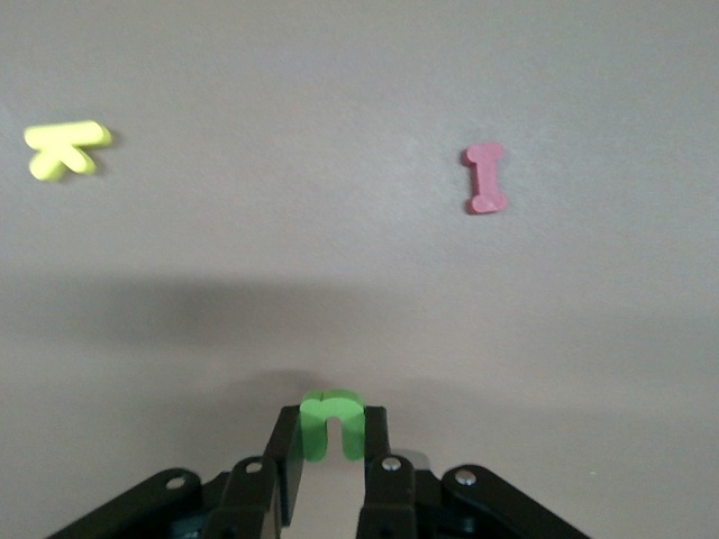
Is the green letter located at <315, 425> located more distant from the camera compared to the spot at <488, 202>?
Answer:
No.
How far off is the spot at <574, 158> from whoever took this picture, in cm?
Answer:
About 21.0 centimetres.
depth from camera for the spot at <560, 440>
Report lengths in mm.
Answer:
About 220 millimetres.
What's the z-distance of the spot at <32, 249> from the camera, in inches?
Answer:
About 7.9 inches.
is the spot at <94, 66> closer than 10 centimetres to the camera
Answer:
No.
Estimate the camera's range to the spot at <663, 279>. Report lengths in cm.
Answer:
About 21.6 centimetres.
